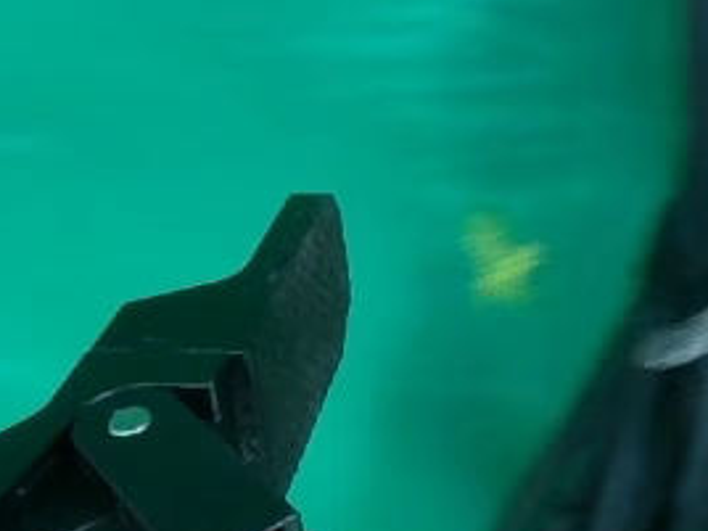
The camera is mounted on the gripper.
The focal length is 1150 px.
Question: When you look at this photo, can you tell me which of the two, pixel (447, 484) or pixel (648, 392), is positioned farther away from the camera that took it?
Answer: pixel (447, 484)

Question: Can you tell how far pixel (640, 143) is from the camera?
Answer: 6.9 inches

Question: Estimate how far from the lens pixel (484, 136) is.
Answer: 7.1 inches

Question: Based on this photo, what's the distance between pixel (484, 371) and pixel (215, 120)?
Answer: 2.3 inches

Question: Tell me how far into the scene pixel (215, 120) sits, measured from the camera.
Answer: 7.6 inches

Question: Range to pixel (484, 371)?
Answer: 7.7 inches

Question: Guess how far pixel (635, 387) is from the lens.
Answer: 6.8 inches

